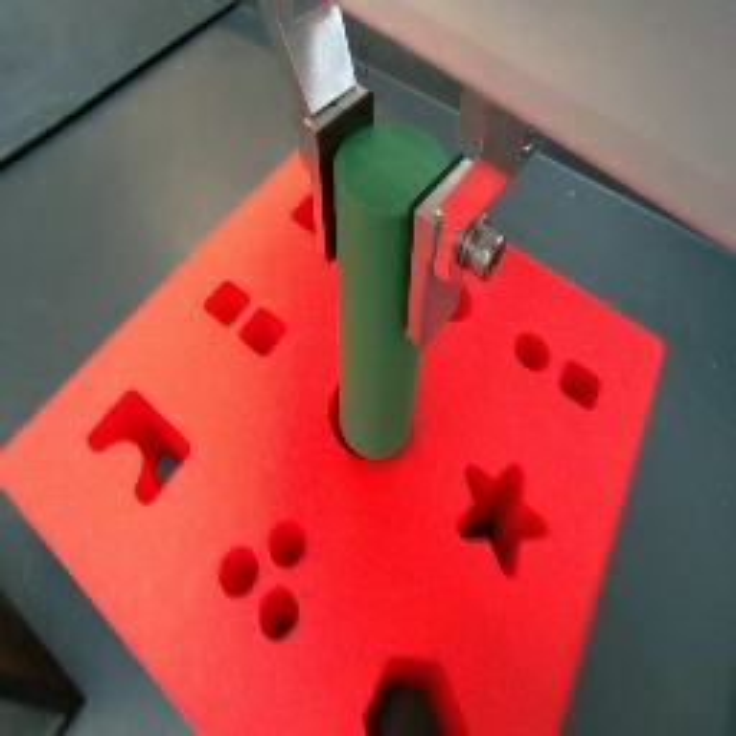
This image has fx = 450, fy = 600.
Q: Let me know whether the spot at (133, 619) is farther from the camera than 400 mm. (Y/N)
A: N.
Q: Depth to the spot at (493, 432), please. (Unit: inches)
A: 8.0 in.
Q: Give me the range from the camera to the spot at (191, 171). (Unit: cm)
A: 36.0 cm.
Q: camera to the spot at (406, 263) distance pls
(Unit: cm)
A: 12.7 cm.
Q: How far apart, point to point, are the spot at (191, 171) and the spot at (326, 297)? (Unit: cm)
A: 19.4 cm.
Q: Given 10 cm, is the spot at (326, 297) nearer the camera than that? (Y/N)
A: N.
